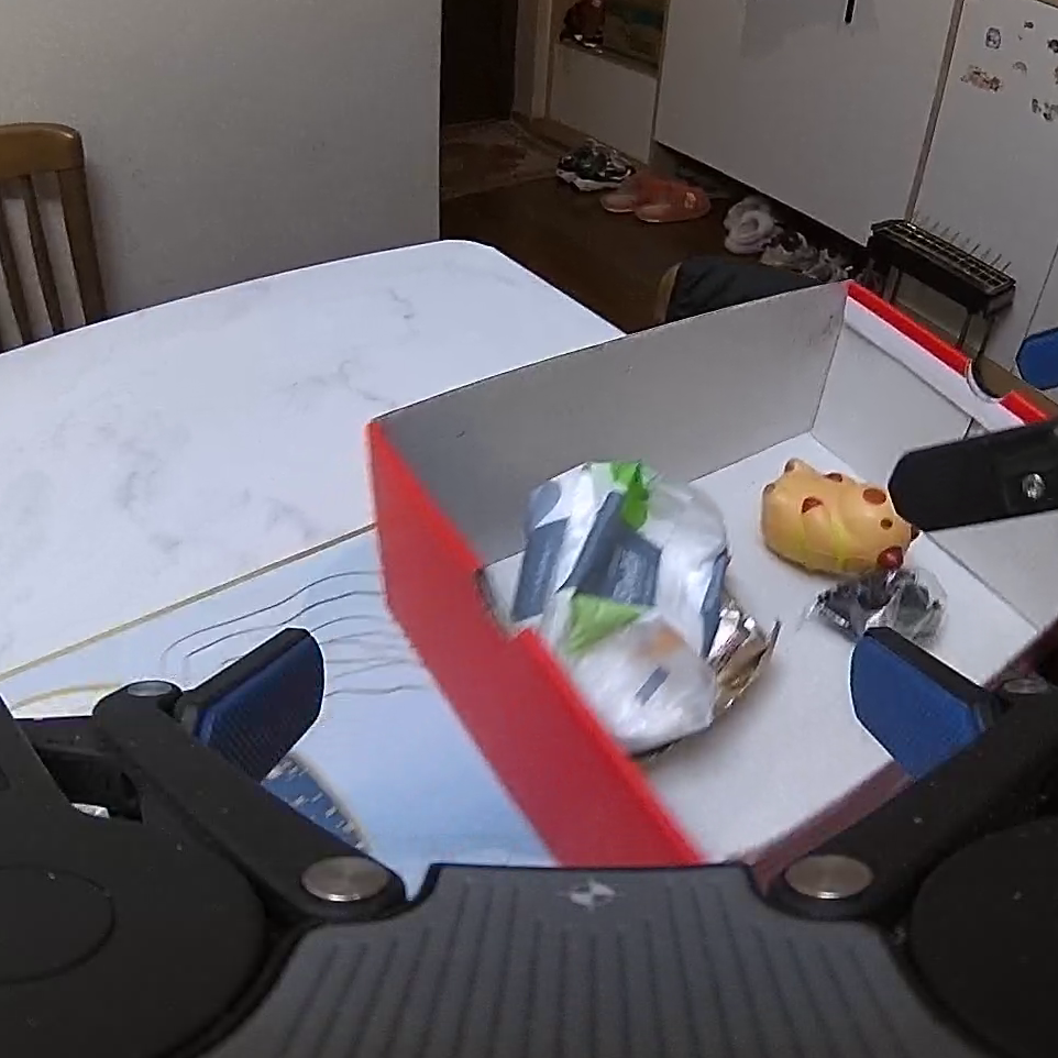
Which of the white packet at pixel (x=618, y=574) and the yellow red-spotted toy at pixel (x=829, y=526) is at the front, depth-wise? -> white packet
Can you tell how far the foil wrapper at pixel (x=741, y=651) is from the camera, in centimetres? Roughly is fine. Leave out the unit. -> 32
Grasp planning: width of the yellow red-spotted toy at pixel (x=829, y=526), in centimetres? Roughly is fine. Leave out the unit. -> 5
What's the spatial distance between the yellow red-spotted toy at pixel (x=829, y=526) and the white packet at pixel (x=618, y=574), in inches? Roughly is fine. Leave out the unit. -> 5
